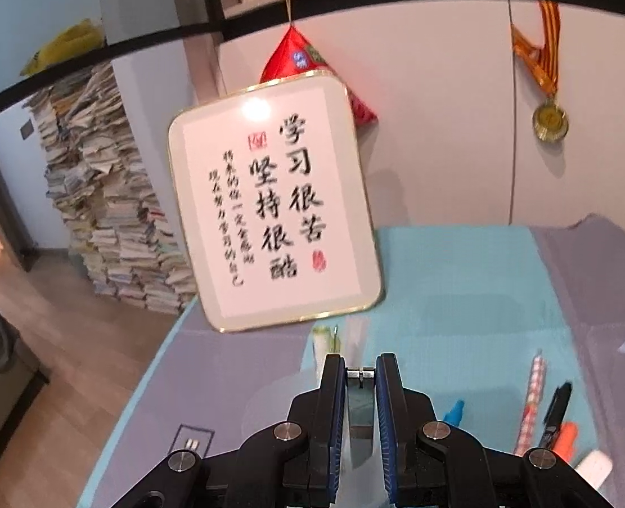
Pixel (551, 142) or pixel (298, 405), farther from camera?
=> That would be pixel (551, 142).
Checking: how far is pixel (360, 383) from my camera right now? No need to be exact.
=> The camera is 11 cm from pixel (360, 383).
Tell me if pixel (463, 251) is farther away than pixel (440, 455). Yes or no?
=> Yes.
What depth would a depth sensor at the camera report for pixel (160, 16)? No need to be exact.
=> The depth is 49 cm.
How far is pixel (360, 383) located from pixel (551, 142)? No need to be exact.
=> roughly 55 cm
